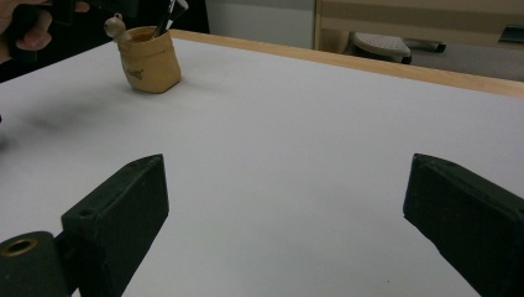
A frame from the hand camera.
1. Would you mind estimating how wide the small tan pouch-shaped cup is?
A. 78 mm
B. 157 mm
A.
